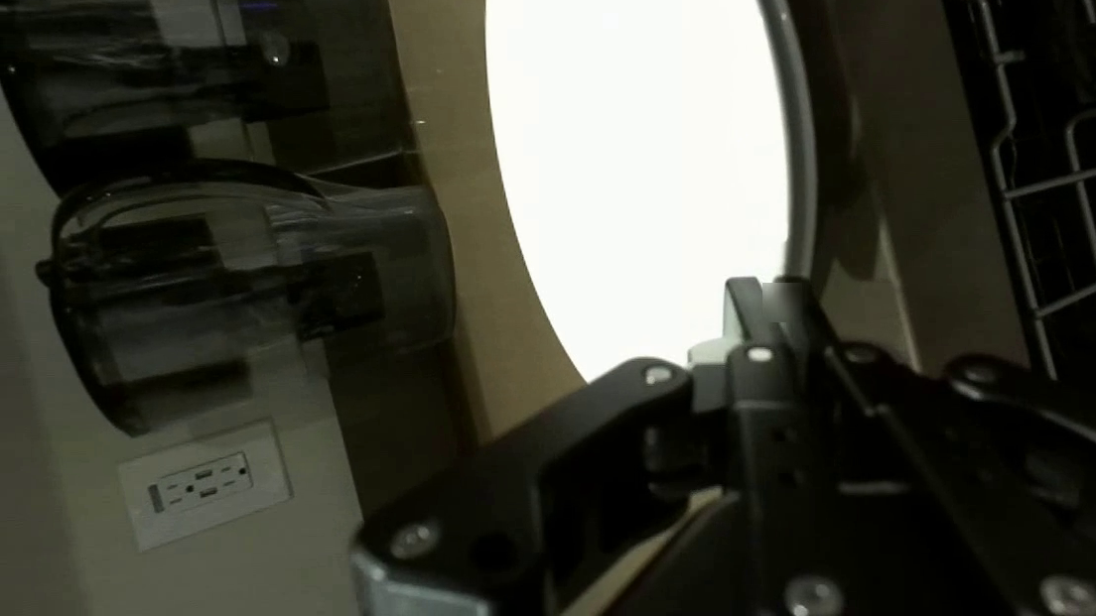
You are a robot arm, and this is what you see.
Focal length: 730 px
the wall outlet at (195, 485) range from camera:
65 cm
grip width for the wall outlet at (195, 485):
8 cm
